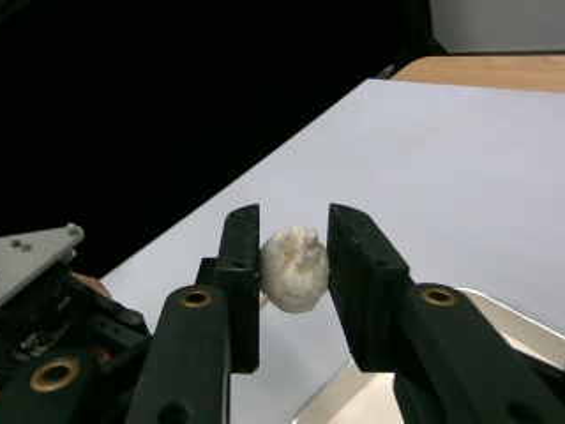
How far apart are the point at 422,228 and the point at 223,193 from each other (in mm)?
282

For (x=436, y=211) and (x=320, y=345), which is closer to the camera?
(x=320, y=345)

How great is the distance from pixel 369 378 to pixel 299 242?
0.18m

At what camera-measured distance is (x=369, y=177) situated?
0.40 meters

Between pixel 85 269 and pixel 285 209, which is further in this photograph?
pixel 85 269

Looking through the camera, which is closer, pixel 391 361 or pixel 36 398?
pixel 36 398

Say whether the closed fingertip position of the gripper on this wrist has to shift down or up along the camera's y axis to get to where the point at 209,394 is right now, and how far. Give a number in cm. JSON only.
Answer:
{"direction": "down", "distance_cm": 1.7}

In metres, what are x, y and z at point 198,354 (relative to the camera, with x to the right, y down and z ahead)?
(-0.012, 0.021, 0.056)

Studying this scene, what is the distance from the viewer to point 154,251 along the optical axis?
483 mm

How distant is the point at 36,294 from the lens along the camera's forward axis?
20.7cm

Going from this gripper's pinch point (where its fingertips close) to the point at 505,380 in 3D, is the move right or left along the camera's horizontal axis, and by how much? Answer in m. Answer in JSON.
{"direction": "right", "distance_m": 0.027}

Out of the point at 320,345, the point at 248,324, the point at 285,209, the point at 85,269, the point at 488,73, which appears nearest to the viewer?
the point at 248,324

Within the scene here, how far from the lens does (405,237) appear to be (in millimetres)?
315

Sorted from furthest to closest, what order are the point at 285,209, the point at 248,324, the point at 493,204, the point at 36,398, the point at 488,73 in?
the point at 488,73 > the point at 285,209 > the point at 493,204 > the point at 248,324 > the point at 36,398

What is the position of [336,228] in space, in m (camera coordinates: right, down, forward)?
(0.014, 0.004, 0.101)

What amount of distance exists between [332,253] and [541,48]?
3.033ft

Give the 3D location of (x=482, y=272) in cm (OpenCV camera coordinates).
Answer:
(13.3, 4.1, 26.1)

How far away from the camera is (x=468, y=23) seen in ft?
2.99

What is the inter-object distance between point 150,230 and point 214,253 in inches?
29.40

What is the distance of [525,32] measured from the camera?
807 mm

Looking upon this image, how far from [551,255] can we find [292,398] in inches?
7.45

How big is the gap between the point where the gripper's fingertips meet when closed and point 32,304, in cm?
17.4

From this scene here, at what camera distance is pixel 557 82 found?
15.52 inches

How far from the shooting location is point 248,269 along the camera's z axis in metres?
0.08

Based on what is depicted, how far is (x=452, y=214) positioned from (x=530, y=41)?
0.71 m

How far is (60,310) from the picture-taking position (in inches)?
9.13

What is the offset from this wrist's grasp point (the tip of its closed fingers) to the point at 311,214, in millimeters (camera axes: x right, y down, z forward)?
(26, -4, 281)
